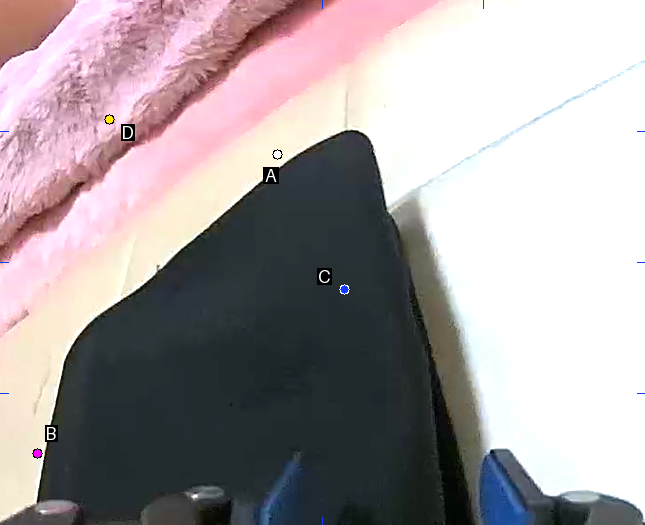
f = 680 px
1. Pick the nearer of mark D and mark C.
mark C
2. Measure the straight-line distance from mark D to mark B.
26.8 centimetres
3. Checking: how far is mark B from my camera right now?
41.4 centimetres
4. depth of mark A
38.2 centimetres
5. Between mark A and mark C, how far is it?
18.8 centimetres
